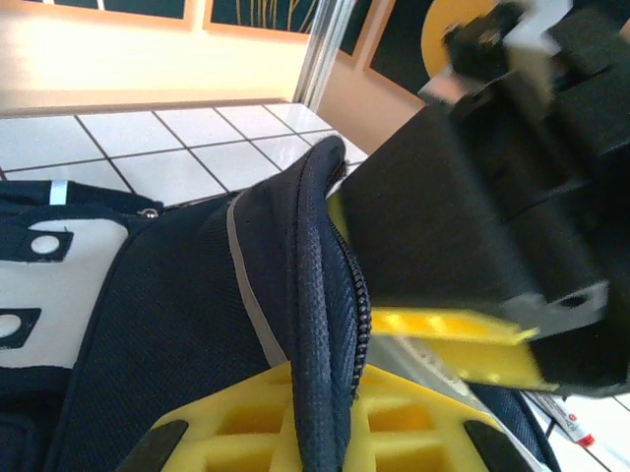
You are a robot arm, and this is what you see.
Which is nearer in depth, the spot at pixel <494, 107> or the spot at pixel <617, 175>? The spot at pixel <617, 175>.
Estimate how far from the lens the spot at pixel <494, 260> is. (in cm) 7.4 centimeters.
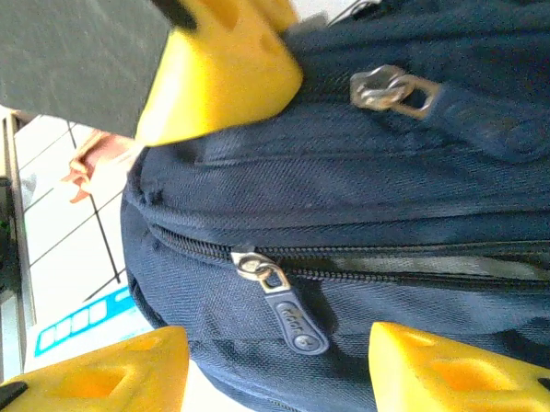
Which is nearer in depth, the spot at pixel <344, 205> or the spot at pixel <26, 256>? The spot at pixel <344, 205>.
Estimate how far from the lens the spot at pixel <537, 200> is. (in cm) 7.8 centimeters.
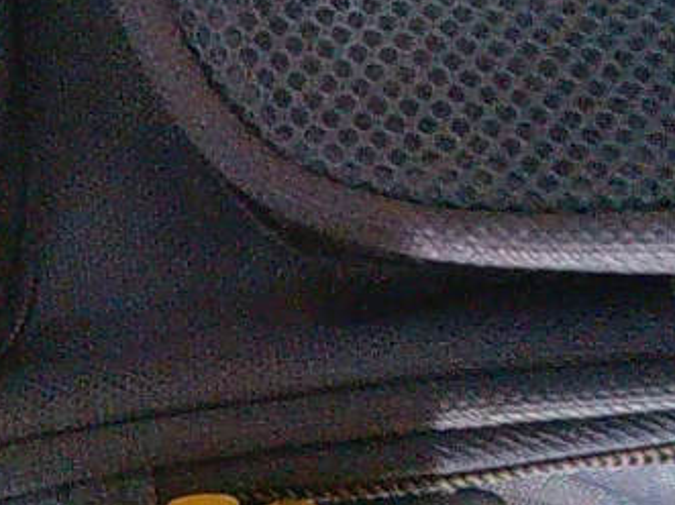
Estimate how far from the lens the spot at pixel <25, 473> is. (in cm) 7.5 centimeters.
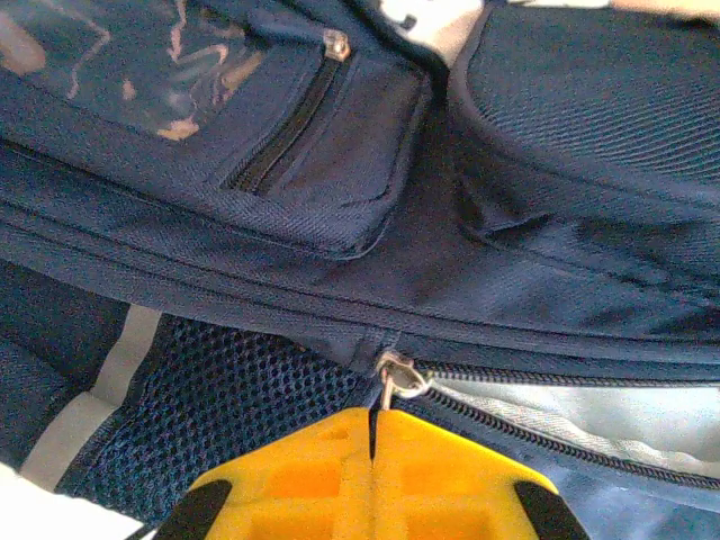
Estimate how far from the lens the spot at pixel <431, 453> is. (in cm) 7.2 centimeters.
